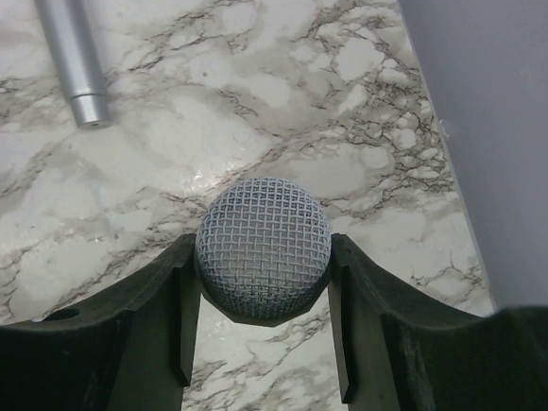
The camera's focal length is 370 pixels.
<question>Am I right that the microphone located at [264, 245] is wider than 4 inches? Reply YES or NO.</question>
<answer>NO</answer>
